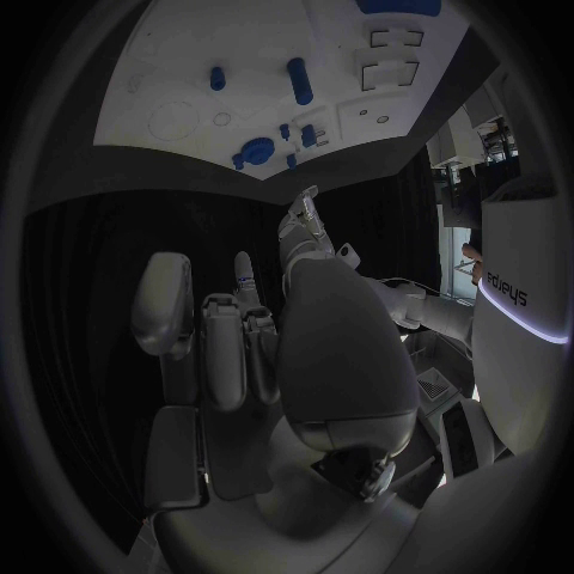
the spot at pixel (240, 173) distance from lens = 0.35m
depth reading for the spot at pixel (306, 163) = 0.38m
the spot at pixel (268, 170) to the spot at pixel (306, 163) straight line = 0.11m
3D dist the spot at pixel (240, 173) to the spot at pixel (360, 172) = 0.44m
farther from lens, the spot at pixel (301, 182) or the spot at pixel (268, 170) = the spot at pixel (301, 182)
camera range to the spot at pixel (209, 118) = 0.15m
